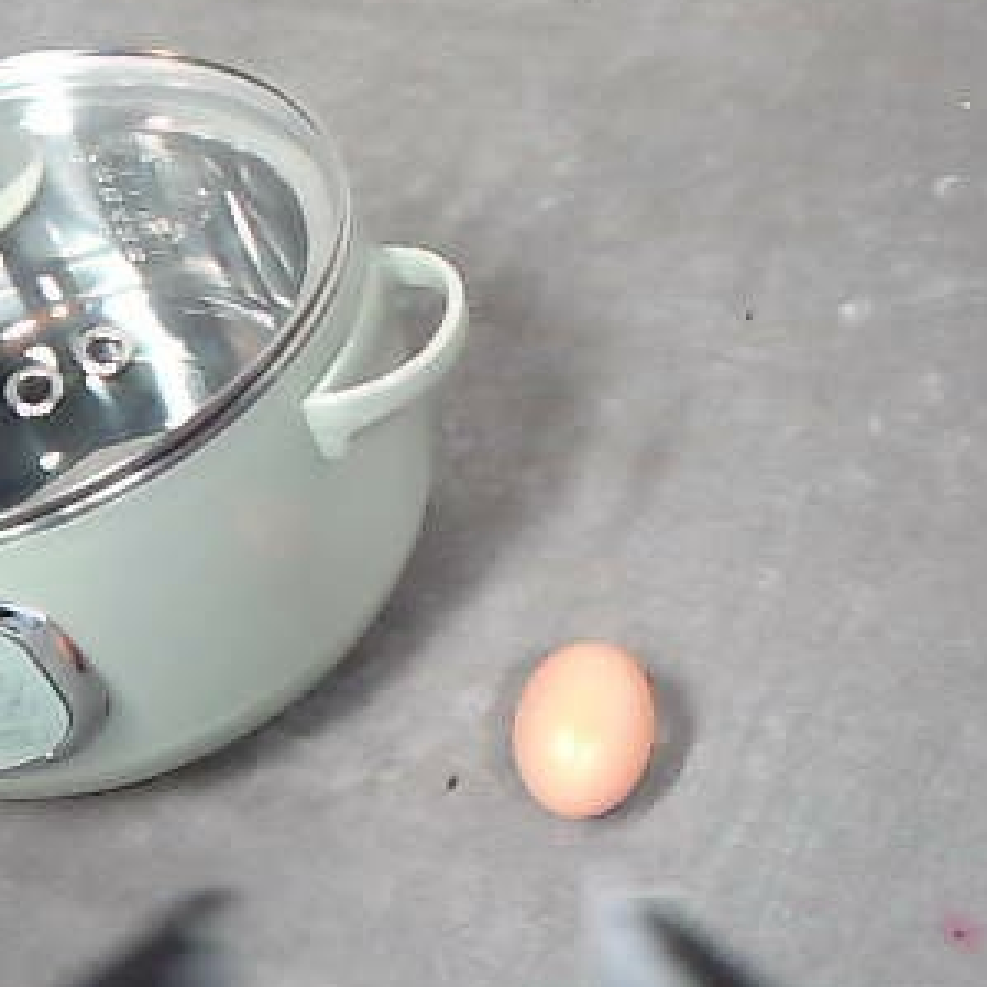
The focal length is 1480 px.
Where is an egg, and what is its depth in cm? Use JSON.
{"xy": [589, 711], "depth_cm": 43.8}
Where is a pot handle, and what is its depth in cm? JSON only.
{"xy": [338, 407], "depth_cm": 42.1}
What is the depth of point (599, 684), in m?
0.443
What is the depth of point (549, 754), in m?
0.437
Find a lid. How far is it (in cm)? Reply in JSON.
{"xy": [14, 282], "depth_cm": 51.9}
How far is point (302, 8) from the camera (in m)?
0.789
